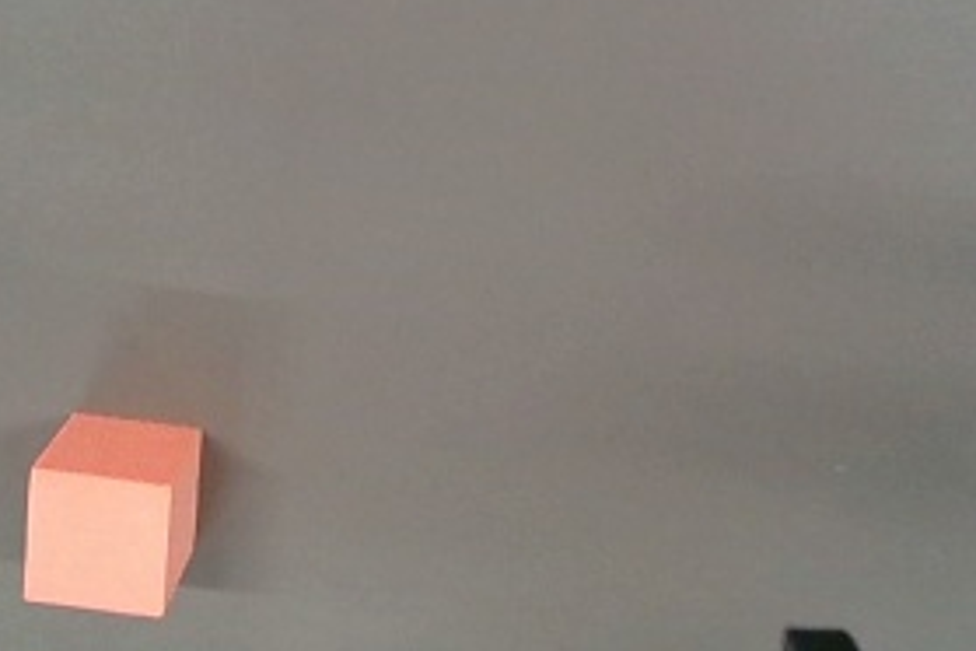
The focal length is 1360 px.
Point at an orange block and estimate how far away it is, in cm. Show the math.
Location: (113, 484)
Edge pixels: (100, 607), (122, 423)
Apparent size = sqrt((122 - 100)^2 + (607 - 423)^2) = 185 px
True size ≈ 7.9 cm
Depth = focal length * true size / apparent size = 1360 * 7.9 / 185 = 58.1 cm
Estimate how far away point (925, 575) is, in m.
0.632
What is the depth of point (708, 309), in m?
0.603
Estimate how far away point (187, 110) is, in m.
0.584
